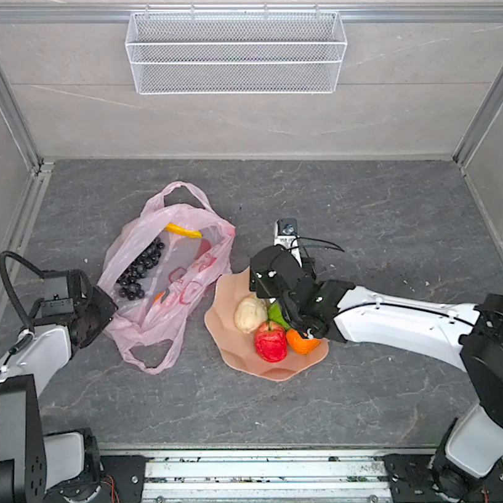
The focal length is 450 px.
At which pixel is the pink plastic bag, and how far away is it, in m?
(167, 257), 1.036 m
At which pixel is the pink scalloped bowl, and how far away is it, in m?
(237, 346), 0.874 m
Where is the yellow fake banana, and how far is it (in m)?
(197, 233), 1.048 m
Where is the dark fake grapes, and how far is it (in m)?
(130, 282), 0.961 m
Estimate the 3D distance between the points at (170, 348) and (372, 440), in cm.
39.8
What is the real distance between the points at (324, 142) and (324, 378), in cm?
63.5
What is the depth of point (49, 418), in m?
0.817
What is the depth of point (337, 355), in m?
0.888
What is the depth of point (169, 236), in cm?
107.1
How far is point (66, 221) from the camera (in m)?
1.101
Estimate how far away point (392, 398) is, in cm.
84.0
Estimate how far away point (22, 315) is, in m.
0.634
